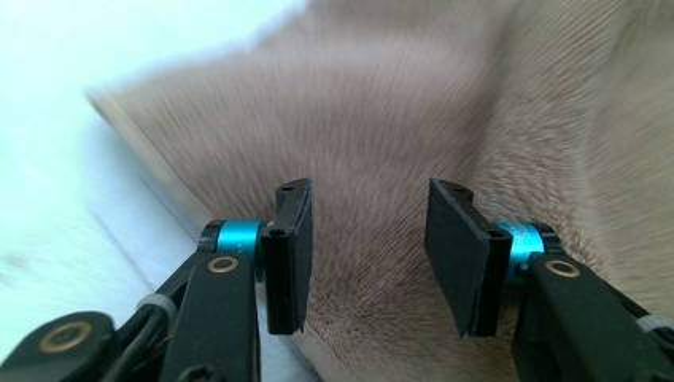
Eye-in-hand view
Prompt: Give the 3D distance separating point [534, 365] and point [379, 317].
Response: 4cm or so.

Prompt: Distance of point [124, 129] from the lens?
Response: Maybe 13cm.

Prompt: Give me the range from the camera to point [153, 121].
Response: Its depth is about 13cm.

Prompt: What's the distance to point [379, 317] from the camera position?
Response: It's 10cm away.

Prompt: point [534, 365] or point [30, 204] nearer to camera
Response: The nearer one is point [534, 365].

